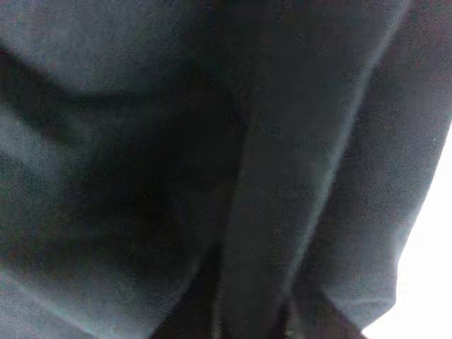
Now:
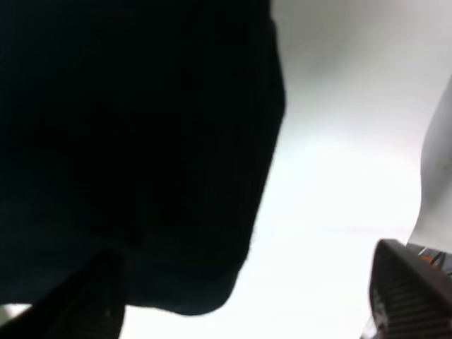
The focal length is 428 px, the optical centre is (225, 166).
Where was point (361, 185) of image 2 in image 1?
out of view
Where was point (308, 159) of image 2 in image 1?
out of view
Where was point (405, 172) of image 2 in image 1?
out of view
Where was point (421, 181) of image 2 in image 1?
out of view
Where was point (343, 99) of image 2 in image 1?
out of view
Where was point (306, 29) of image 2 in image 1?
out of view
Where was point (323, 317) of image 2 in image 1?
out of view
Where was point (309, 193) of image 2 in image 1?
out of view
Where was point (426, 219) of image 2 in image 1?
out of view
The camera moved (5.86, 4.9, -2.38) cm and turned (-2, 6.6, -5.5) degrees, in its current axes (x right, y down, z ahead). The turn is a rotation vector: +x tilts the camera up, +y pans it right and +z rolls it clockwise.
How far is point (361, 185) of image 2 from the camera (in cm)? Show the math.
Same point in image 1: out of view, so can't triangulate
Depth ≈ 23.7 cm
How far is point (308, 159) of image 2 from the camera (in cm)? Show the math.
Same point in image 1: out of view, so can't triangulate
Depth ≈ 22.2 cm
